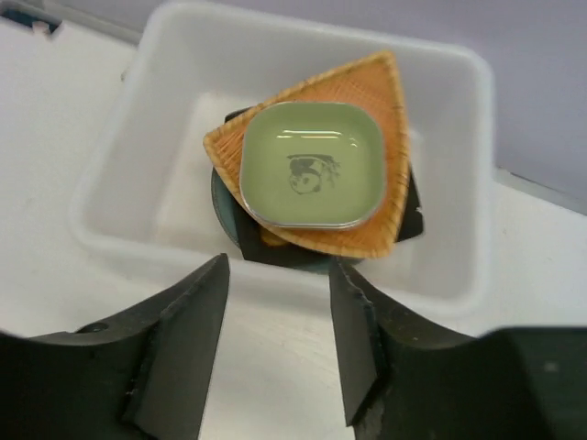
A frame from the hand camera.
Tell me which of the point at [218, 168] and the point at [414, 102] is more distant from the lens.
point at [414, 102]
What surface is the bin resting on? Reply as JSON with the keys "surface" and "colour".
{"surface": "a flat, plain surface, like a tabletop", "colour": "white"}
How far from the camera would you say the orange fan plate at pixel [381, 87] is in cm?
39.2
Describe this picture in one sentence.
A white bin holds a small pile of items, with a green rounded dish bearing a panda picture on top of an orange fan-shaped piece and darker items beneath, while two black gripper fingers reach in from the bottom of the view.
